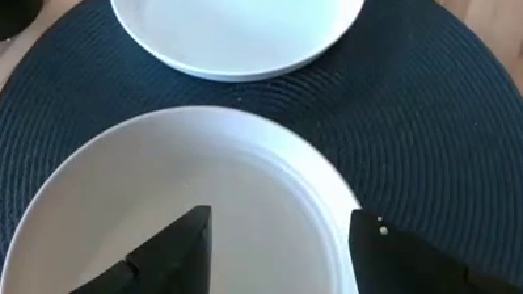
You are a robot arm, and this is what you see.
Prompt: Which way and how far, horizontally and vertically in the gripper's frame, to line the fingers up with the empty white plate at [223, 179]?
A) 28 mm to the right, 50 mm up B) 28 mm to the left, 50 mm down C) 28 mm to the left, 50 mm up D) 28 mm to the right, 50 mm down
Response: B

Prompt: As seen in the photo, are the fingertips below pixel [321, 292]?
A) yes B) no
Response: B

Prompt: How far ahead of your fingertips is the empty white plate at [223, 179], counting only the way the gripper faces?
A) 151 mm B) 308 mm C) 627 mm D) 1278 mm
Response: A

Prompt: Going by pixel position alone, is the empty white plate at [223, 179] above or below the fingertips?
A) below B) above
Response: B

